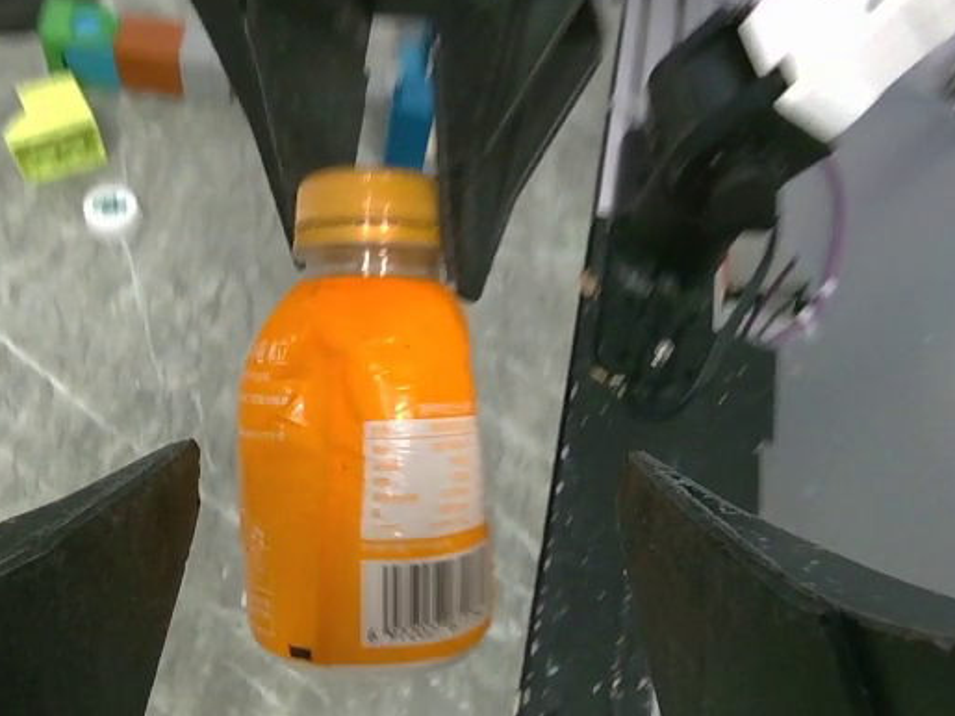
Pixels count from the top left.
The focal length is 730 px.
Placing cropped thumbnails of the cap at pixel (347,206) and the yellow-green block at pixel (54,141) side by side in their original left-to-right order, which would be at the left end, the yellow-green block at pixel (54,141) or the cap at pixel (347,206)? the yellow-green block
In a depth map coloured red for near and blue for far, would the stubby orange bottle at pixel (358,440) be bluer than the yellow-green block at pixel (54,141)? no
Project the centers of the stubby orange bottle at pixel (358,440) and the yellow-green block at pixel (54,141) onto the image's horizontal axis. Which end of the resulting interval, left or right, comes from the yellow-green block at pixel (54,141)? left
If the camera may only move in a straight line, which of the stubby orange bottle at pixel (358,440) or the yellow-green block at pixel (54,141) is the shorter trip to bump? the stubby orange bottle
